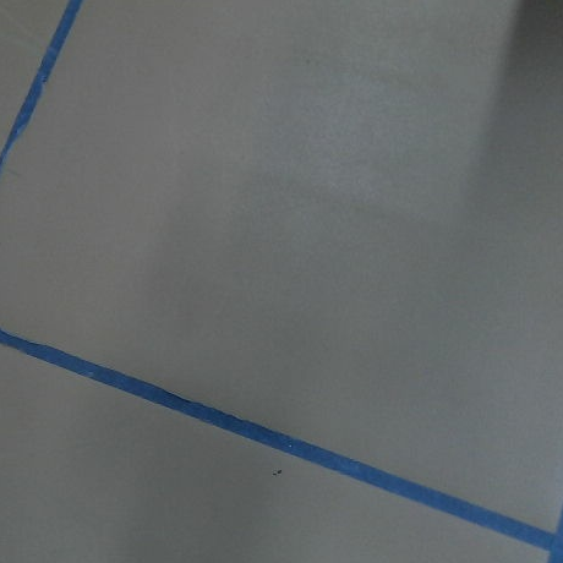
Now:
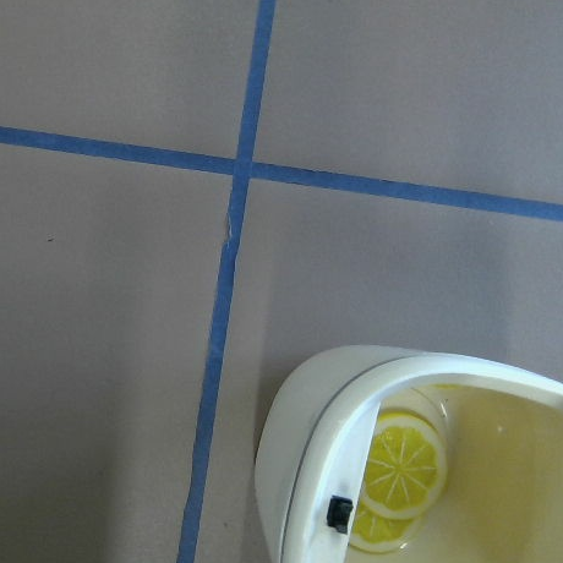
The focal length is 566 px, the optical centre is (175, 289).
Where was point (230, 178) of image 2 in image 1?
[548, 554]
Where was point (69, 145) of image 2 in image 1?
[373, 478]
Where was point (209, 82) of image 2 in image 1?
[537, 444]
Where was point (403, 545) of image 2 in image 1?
out of view
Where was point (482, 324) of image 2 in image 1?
out of view
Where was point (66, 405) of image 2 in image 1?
out of view
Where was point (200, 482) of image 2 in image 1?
out of view
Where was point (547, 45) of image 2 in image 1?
out of view
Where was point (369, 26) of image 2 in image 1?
out of view
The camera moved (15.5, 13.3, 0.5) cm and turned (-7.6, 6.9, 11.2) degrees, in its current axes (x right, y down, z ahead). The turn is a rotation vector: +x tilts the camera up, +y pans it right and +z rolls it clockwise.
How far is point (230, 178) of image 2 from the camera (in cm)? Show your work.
Match in image 1: (548, 554)
Lens distortion: small
Corrected for the turn = (548, 554) rotated by (7.6, -6.9, -11.2) degrees = (476, 392)
Disparity in x = 476 - 230 = 246 px
Pixels from centre = 476 - 175 = 301 px
Depth = (focal length * move right - pixels from centre * move ahead) / disparity = (566 * 15.5 - 301 * 0.5) / 246 = (8773 - 150.5) / 246 = 8622.5 / 246 = 35.1 cm
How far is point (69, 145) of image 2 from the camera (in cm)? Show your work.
Match in image 1: (373, 478)
Lens distortion: small
Corrected for the turn = (373, 478) rotated by (7.6, -6.9, -11.2) degrees = (318, 360)
Disparity in x = 318 - 69 = 249 px
Pixels from centre = 318 - 175 = 143 px
Depth = (focal length * move right - pixels from centre * move ahead) / disparity = (566 * 15.5 - 143 * 0.5) / 249 = (8773 - 71.5) / 249 = 8701.5 / 249 = 34.9 cm
